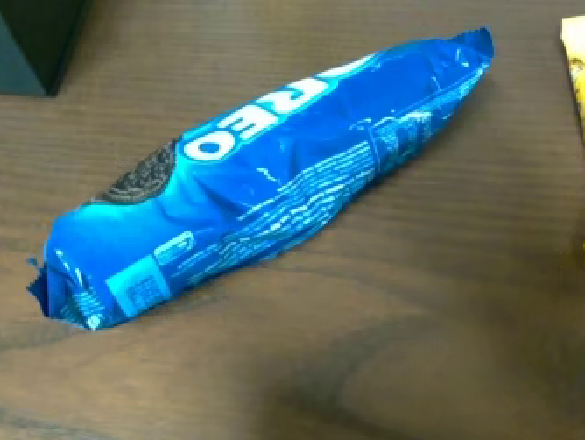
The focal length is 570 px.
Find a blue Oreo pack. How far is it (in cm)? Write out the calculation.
Position in the image: (230, 197)
Edges: (33, 292), (489, 64)
Size in pixels = √((489 - 33)² + (292 - 64)²) = 510 px
Real size ≈ 17.5 cm
Distance = focal length · real size / size in pixels = 570 · 17.5 / 510 = 19.6 cm
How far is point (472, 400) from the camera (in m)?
0.196
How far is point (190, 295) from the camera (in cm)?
21.7
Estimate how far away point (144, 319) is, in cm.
21.4
